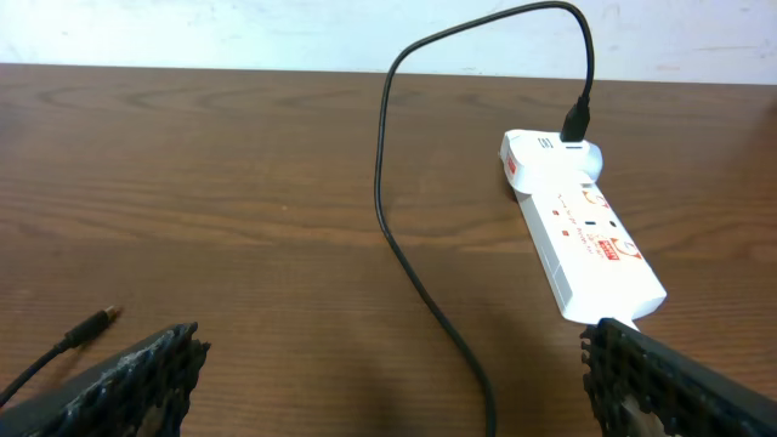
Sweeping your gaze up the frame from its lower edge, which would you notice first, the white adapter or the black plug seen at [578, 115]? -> the white adapter
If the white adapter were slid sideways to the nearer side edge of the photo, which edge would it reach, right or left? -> right
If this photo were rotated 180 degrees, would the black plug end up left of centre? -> yes
